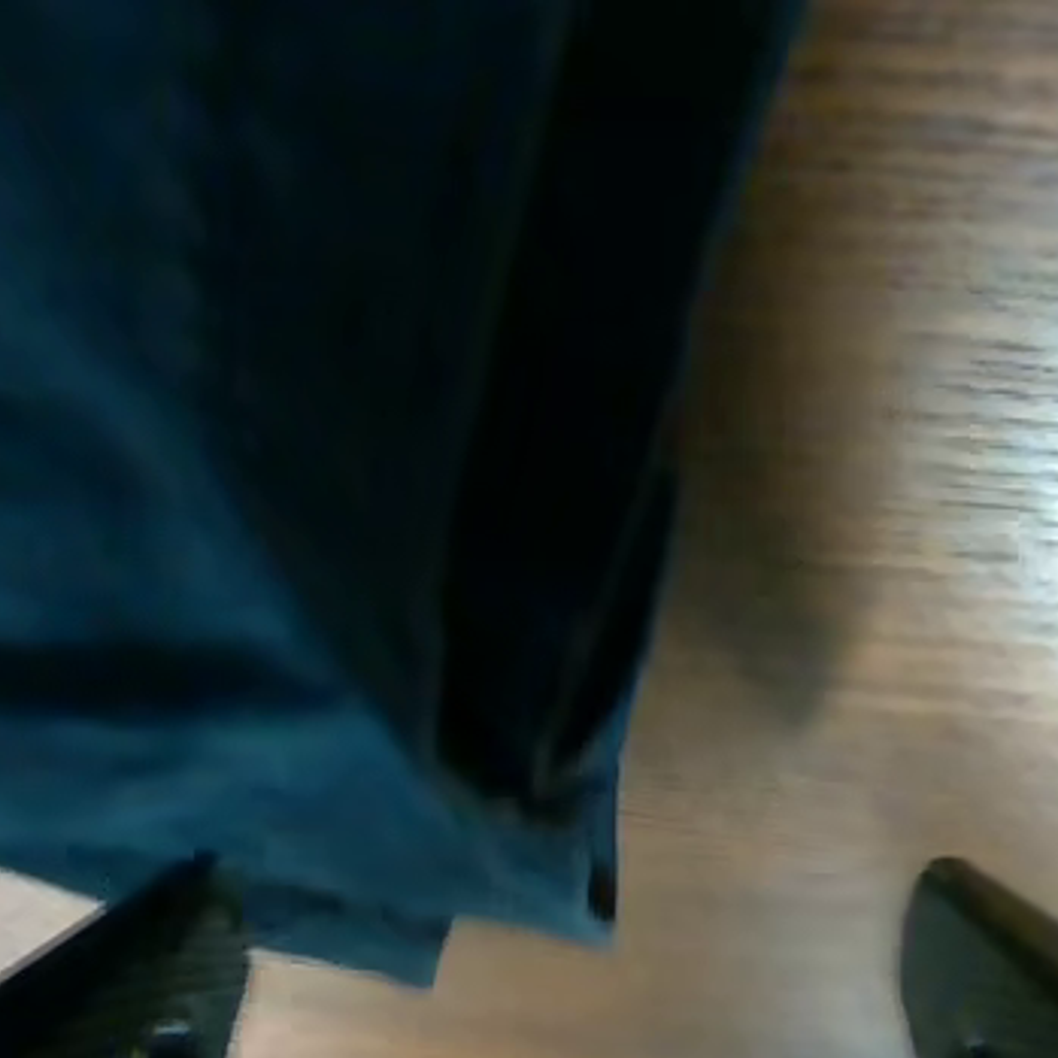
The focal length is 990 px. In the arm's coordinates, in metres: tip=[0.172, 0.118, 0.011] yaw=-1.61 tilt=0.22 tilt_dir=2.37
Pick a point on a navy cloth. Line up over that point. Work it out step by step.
Navy cloth: pixel (153, 304)
Where the gripper would land: (591, 794)
Gap right in the image ≈ -0.040 m
Gap up in the image ≈ 0.050 m
Image right, in the arm's axes = (cos(yaw), sin(yaw)) = (cos(-1.61), sin(-1.61)) = (-0.039, -0.999)
Image up, in the arm's axes = (-sin(yaw), cos(yaw)) = (0.999, -0.039)
Move = gap right × image right + gap up × image up = -0.040 × (-0.039, -0.999) + 0.050 × (0.999, -0.039) = (0.052, 0.038) m
Target = tip + move = (0.172, 0.118) + (0.052, 0.038) = (0.224, 0.156) m
Distance to move = √(0.052² + 0.038²) = 0.064 m
Already lined up (within 0.02 m)? 0.064 ≥ 0.02, so no
